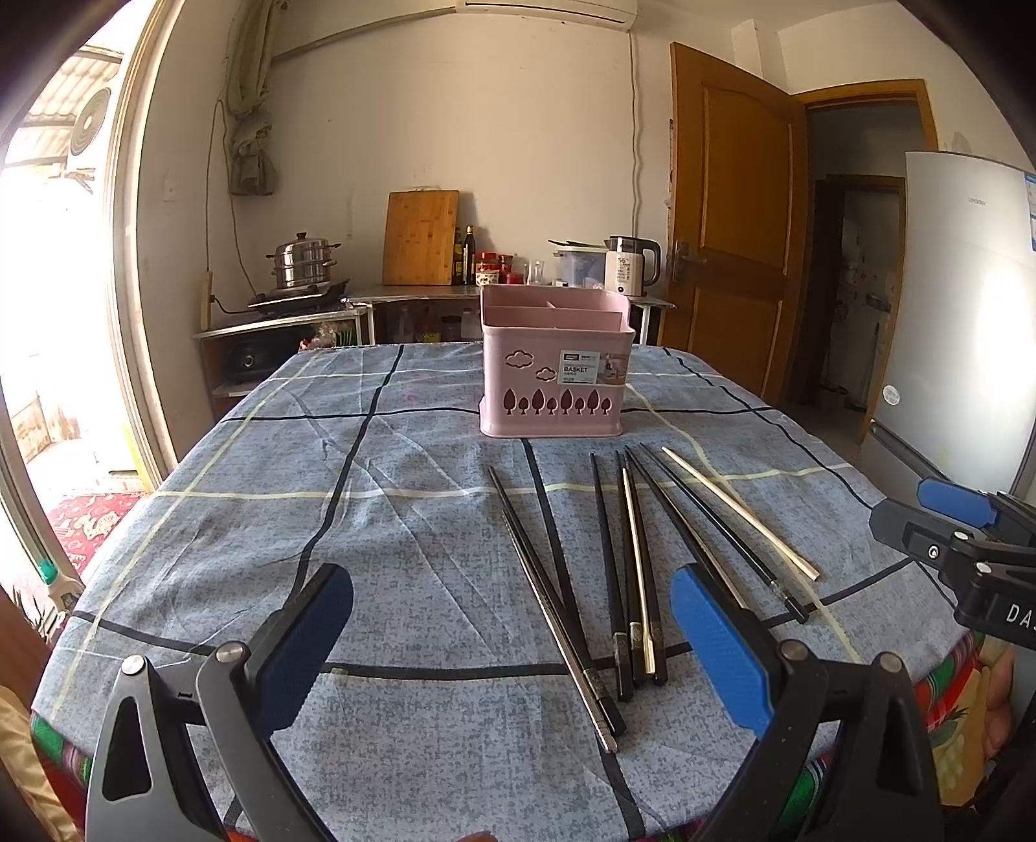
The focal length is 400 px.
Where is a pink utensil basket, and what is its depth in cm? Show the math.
Pixel: (559, 346)
Opposite edges: (483, 360), (628, 362)
Apparent size = √((628 − 483)² + (362 − 360)²) = 145 px
Physical size ≈ 14.0 cm
Distance from the camera = focal length × physical size / apparent size = 400 × 14.0 / 145 = 38.6 cm
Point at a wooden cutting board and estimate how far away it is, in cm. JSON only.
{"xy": [422, 217], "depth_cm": 145.8}
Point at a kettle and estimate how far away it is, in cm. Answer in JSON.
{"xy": [623, 261], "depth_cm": 127.1}
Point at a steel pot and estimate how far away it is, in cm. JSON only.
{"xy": [304, 261], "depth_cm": 123.3}
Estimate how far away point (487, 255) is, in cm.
156.4
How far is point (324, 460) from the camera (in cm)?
33.6
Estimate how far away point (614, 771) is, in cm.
12.6
